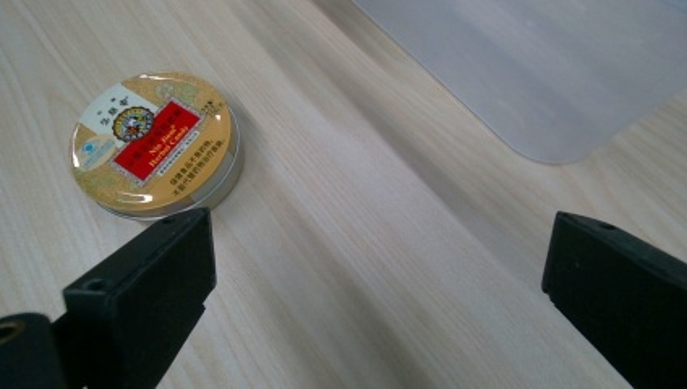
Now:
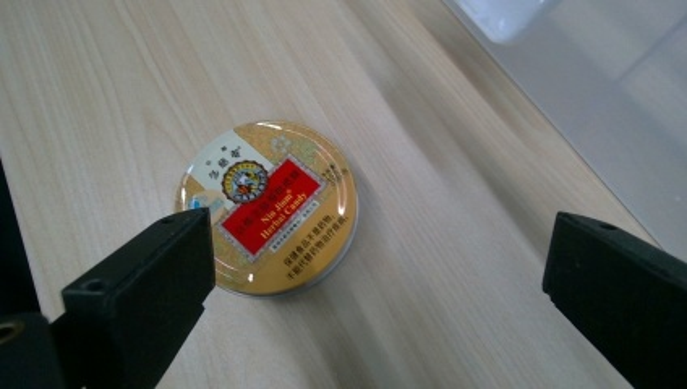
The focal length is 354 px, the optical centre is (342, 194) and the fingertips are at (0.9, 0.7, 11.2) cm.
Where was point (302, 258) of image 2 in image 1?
[185, 177]
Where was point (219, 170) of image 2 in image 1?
[109, 118]
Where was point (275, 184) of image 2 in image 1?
[160, 122]
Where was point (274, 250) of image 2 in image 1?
[161, 174]
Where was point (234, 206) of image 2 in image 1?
[124, 144]
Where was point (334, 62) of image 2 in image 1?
[221, 27]
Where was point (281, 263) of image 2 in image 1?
[167, 183]
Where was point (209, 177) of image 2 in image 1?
[101, 124]
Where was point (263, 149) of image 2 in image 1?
[149, 96]
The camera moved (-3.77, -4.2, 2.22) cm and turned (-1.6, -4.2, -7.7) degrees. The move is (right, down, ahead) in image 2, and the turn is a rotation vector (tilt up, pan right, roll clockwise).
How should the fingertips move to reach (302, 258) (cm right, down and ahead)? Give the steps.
In image 1: (185, 177)
Lens distortion: small
Without the rotation = (185, 177) rotated by (1.6, 4.2, 7.7) degrees = (219, 149)
Shift in y = 149 − 258 = -109 px
Pixels from centre = 149 − 194 = -45 px
Depth = (focal length × move down − pixels from centre × move ahead) ÷ shift = (354 × (-4.2) − (-45) × 2.22) ÷ (-109) = (-1486.8 − (-99.9)) ÷ (-109) = -1386.9 ÷ (-109) = 12.7 cm
Right of the camera = (x − centre x) × depth ÷ focal length = (302 − 342) × 12.7 ÷ 354 = -1.4 cm
Down from the camera = (y − centre y) × depth ÷ focal length = (258 − 194) × 12.7 ÷ 354 = 2.3 cm
Offset = (right, down, depth) − fingertips = (-1.4, 2.3, 12.7) − (0.9, 0.7, 11.2) = (-2.3, 1.6, 1.5) cm
Between the fingers? no
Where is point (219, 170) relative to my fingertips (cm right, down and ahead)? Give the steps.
In image 1: (109, 118)
Lens distortion: small
Without the rotation = (109, 118) rotated by (1.6, 4.2, 7.7) degrees = (155, 83)
Shift in y = 83 − 170 = -87 px
Pixels from centre = 83 − 194 = -111 px
Depth = (focal length × move down − pixels from centre × move ahead) ÷ shift = (354 × (-4.2) − (-111) × 2.22) ÷ (-87) = (-1486.8 − (-246.42)) ÷ (-87) = -1240.38 ÷ (-87) = 14.3 cm
Right of the camera = (x − centre x) × depth ÷ focal length = (219 − 342) × 14.3 ÷ 354 = -5.0 cm
Down from the camera = (y − centre y) × depth ÷ focal length = (170 − 194) × 14.3 ÷ 354 = -1.0 cm
Offset = (right, down, depth) − fingertips = (-5.0, -1.0, 14.3) − (0.9, 0.7, 11.2) = (-5.9, -1.7, 3.1) cm
Between the fingers? no
